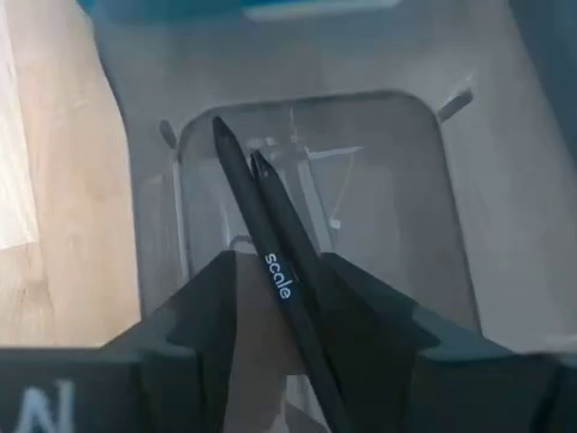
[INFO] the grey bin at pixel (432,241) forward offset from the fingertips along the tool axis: 5.1 centimetres
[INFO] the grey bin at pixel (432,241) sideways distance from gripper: 7.0 centimetres to the right
